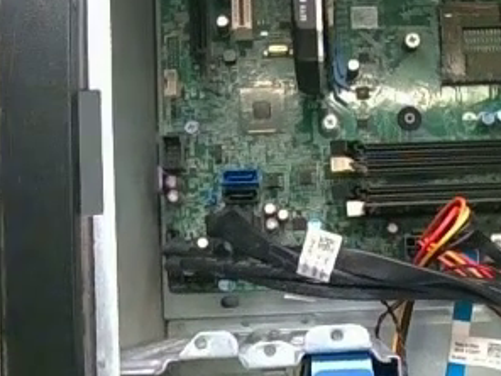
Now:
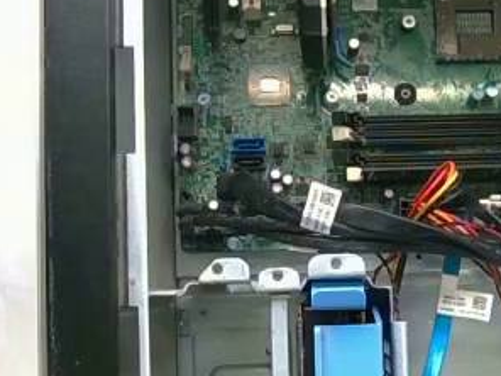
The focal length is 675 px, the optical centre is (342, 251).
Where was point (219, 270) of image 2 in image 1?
[203, 344]
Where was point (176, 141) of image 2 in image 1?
[162, 173]
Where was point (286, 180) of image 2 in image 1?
[282, 215]
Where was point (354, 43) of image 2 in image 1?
[353, 64]
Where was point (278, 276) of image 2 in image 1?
[270, 351]
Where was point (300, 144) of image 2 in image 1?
[296, 175]
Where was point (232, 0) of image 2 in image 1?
[221, 19]
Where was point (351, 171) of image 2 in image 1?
[351, 206]
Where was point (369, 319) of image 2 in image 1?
out of view
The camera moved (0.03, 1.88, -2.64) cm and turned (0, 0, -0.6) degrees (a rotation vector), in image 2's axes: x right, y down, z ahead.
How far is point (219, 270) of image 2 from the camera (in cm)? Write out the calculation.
In image 1: (203, 344)
Lens distortion: small
Without the rotation = (203, 344) rotated by (0, 0, 0.6) degrees = (202, 343)
Shift in y = 343 - 270 = 73 px
Pixels from centre = 343 - 251 = 92 px
Depth = (focal length * move down - pixels from centre * move ahead) / shift = (675 * 1.88 - 92 * (-2.64)) / 73 = (1269 - (-242.88)) / 73 = 1511.88 / 73 = 20.7 cm
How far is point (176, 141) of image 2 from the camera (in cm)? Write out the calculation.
In image 1: (162, 173)
Lens distortion: small
Without the rotation = (162, 173) rotated by (0, 0, 0.6) degrees = (163, 171)
Shift in y = 171 - 141 = 30 px
Pixels from centre = 171 - 251 = -80 px
Depth = (focal length * move down - pixels from centre * move ahead) / shift = (675 * 1.88 - (-80) * (-2.64)) / 30 = (1269 - 211.2) / 30 = 1057.8 / 30 = 35.3 cm
